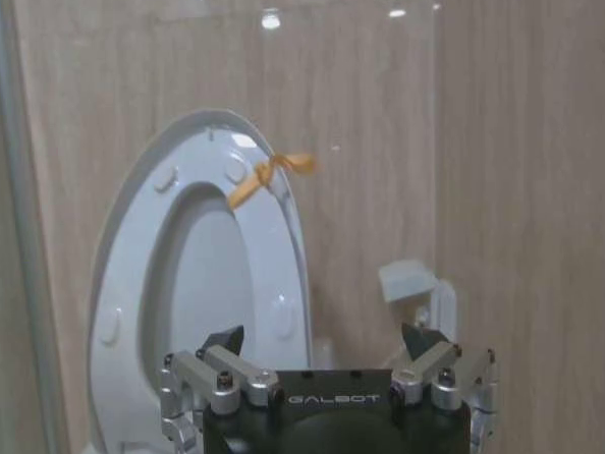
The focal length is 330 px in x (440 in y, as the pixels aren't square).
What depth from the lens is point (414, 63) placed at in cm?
78.9

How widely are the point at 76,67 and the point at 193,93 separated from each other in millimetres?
324

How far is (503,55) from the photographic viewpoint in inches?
18.90

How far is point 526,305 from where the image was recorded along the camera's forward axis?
17.35 inches

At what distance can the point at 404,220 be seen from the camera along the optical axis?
0.805 m

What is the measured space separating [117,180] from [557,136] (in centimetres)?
93.0

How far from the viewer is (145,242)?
1.763ft

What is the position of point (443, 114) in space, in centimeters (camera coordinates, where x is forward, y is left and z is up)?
(72.4, -31.9, 19.1)

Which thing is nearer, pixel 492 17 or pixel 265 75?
pixel 492 17

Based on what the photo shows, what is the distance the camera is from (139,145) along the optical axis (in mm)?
858

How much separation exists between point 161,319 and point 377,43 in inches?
26.18

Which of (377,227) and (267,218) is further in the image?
(377,227)

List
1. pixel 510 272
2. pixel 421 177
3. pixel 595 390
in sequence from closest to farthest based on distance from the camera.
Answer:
pixel 595 390
pixel 510 272
pixel 421 177

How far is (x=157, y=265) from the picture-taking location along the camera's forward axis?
1.805 ft

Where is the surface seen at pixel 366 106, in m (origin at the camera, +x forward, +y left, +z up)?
(0.800, -0.158, 0.224)

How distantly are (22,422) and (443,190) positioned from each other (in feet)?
3.801

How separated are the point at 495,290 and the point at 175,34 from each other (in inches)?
33.19

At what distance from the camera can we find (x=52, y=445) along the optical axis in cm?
90.1

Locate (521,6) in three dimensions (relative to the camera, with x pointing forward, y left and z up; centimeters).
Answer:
(43.3, -30.0, 22.6)

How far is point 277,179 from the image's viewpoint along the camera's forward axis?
1.702 ft

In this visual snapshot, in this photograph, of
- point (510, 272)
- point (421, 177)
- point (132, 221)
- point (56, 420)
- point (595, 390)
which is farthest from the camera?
point (56, 420)

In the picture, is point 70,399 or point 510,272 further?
point 70,399

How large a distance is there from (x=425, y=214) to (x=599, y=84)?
1.623ft
